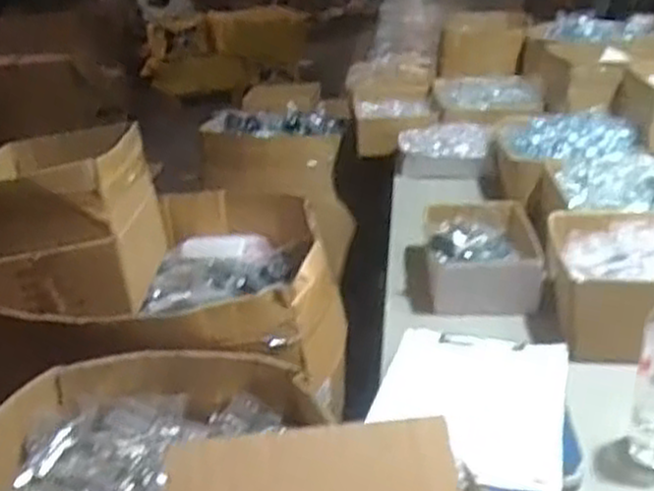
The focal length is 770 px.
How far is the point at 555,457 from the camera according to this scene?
2.765ft

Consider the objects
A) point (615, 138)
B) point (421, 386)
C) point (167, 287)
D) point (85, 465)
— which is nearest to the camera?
point (85, 465)

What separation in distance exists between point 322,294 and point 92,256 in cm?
34.9

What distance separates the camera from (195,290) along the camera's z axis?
122.8 centimetres

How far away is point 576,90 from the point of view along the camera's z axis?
1.798 metres

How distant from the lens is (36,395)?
36.86 inches

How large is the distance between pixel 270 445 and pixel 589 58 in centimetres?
149.2

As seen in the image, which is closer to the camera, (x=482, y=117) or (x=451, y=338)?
(x=451, y=338)

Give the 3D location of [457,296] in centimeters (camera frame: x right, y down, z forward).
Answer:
(20.2, 7.9, 120.2)

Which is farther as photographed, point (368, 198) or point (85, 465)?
point (368, 198)

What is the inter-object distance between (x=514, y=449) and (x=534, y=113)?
1.121 metres

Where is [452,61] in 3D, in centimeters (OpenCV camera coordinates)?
(37.3, -54.7, 231.0)

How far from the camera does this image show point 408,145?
1.825 meters

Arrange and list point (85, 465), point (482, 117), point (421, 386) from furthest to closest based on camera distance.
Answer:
point (482, 117) > point (421, 386) > point (85, 465)

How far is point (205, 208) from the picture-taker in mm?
1491

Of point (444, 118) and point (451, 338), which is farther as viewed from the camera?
point (444, 118)

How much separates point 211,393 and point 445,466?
0.455m

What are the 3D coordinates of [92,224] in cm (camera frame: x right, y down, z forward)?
(-34.2, -3.0, 111.0)

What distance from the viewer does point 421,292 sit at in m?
1.274

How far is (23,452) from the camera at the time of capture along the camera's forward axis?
0.923 metres

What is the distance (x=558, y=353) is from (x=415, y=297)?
0.299 meters

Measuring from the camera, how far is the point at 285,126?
6.951 ft

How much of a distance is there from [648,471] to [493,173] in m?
0.942
